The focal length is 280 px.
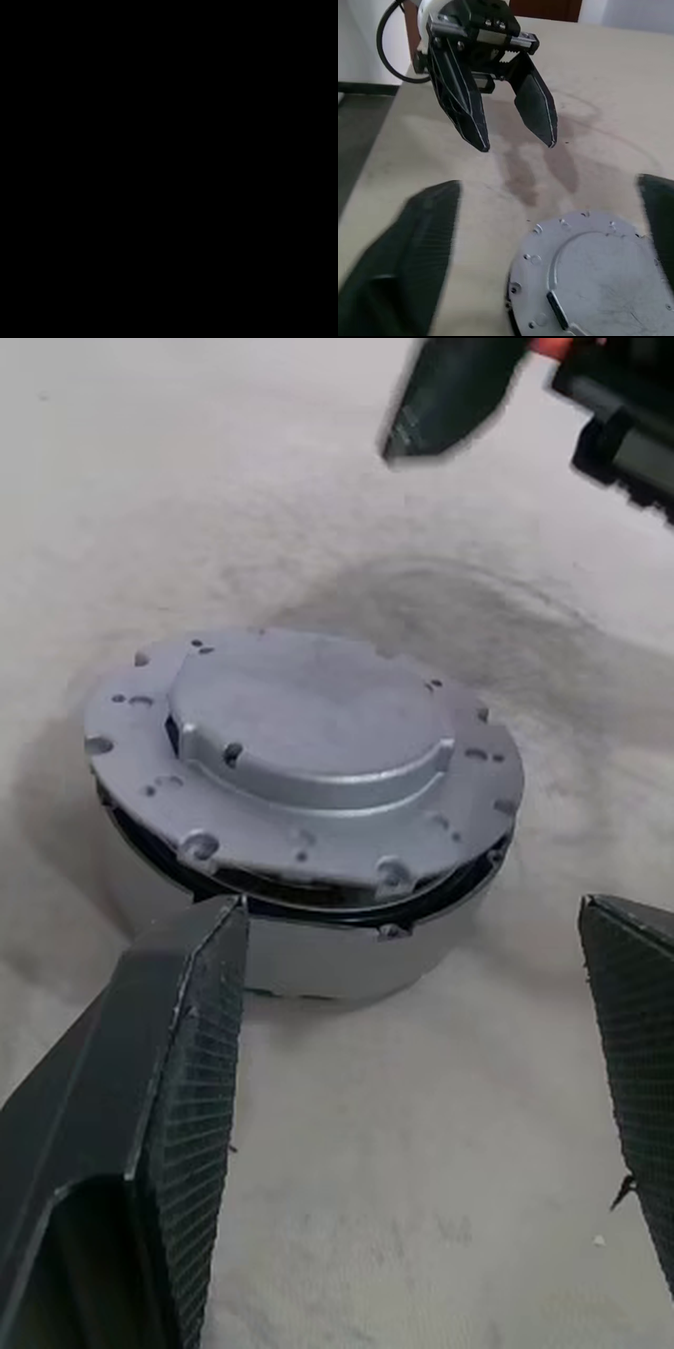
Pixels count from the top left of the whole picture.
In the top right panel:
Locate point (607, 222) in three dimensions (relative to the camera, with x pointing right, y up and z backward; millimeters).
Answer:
(59, -32, -160)

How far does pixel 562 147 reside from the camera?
264mm

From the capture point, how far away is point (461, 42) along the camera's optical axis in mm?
177

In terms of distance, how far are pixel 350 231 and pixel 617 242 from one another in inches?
6.31

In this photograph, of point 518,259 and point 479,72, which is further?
point 479,72

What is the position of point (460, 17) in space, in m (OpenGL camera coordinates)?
(-0.028, 0.093, -0.175)

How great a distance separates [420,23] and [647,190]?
187mm

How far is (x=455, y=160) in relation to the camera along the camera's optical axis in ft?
0.780

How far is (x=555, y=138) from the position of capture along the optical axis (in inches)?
6.76

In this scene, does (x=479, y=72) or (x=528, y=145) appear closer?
(x=479, y=72)

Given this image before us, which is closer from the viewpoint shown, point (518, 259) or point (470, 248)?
point (518, 259)

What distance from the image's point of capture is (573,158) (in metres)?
0.253

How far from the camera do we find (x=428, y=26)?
173 millimetres

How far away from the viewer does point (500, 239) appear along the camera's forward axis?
0.182 metres

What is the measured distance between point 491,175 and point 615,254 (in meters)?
0.118

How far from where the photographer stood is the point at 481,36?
17.9 centimetres

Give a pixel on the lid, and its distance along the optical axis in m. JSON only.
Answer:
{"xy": [600, 276], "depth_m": 0.129}
